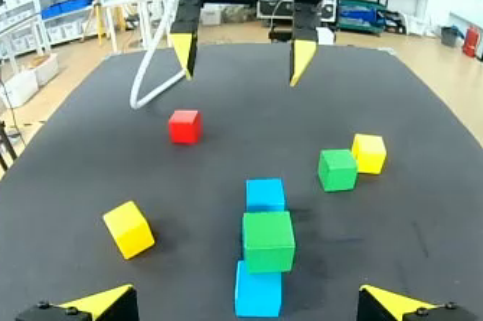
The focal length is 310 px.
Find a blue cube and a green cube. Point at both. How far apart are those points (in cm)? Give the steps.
Blue cube: pixel (257, 291), depth ~ 18.7 cm
Green cube: pixel (267, 231), depth ~ 18.5 cm
Gap in the image plane ~ 4.1 cm
Depth gap = 18.7 - 18.5 = 0.2 cm
Straight-line distance = sqrt(gap in the image plane**2 + depth gap**2) = sqrt(4.1**2 + 0.2**2) = 4.1 cm
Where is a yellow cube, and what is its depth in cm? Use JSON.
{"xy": [126, 222], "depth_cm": 22.5}
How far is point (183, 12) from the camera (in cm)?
24.0
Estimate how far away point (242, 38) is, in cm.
312.3
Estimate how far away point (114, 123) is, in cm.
39.4
